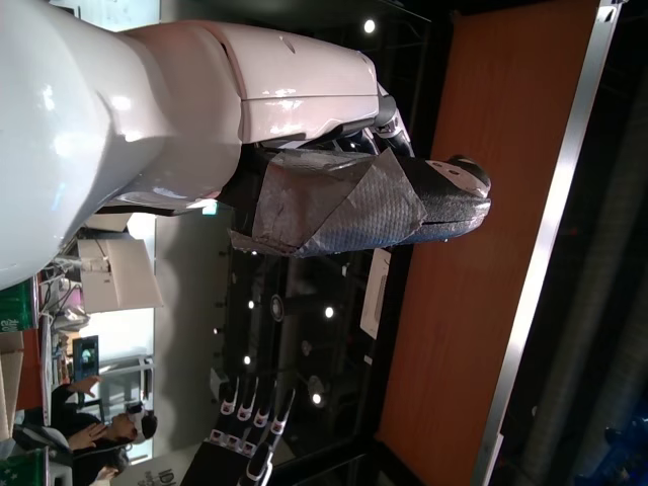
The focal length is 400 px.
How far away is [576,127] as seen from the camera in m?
0.55

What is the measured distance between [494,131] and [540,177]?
11.8cm

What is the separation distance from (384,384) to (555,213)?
1.696 ft

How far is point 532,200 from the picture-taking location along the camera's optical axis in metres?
0.60

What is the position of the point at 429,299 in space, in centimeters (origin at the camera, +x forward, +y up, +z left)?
(78.2, -11.1, -19.2)

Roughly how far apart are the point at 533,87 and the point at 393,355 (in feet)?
1.90

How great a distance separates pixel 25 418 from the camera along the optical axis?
1699mm

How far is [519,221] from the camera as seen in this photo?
61.3 cm

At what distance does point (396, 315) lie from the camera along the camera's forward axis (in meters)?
0.85

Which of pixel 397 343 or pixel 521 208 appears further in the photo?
pixel 397 343

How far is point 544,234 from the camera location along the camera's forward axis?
0.58 m

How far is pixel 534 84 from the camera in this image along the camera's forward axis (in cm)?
59.2

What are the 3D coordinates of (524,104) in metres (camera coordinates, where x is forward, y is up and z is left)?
(0.604, 0.209, -0.294)

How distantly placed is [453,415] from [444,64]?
0.65 meters

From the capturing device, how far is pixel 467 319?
705mm

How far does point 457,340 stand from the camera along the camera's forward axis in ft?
2.38

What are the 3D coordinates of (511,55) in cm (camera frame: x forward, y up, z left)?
(62.3, 29.3, -28.3)

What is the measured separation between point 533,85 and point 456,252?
0.967ft

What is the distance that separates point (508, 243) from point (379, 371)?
416mm
